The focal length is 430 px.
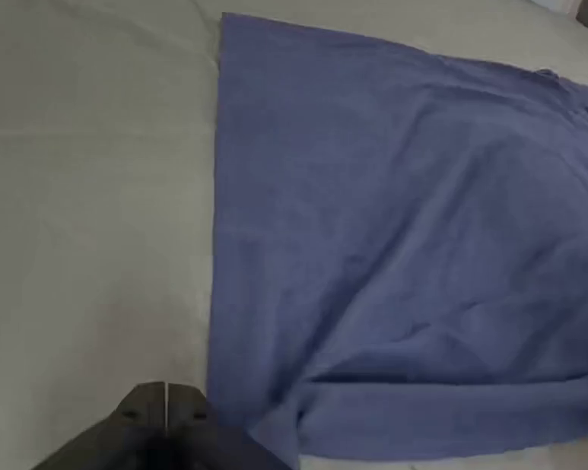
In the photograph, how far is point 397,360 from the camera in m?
0.241

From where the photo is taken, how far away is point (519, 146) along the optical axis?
421 mm

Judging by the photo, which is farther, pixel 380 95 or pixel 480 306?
pixel 380 95

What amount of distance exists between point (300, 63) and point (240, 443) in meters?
0.398

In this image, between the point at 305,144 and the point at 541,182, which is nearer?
the point at 305,144

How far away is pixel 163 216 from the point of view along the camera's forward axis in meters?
0.261

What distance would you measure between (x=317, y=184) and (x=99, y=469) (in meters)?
0.260

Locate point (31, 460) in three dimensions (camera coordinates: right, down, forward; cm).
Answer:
(-11.2, 10.7, 15.5)

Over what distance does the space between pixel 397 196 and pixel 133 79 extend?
242 mm

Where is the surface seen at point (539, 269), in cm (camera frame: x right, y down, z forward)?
(19.8, 2.9, 31.7)

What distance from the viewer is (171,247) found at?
0.247 meters

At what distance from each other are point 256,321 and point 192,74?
0.244m

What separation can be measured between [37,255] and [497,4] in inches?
41.61

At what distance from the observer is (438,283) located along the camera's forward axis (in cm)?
28.3

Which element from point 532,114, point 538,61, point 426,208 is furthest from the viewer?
point 538,61

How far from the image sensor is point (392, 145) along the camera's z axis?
1.200ft

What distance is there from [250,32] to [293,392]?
0.376 meters

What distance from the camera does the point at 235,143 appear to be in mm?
317

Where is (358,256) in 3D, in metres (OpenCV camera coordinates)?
(0.042, 0.014, 0.280)

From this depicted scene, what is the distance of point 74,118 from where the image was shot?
0.296 meters

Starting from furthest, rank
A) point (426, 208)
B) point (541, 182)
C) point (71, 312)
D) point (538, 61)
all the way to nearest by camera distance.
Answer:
point (538, 61) → point (541, 182) → point (426, 208) → point (71, 312)

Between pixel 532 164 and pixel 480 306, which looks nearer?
pixel 480 306

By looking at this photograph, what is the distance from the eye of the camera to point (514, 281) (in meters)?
0.302
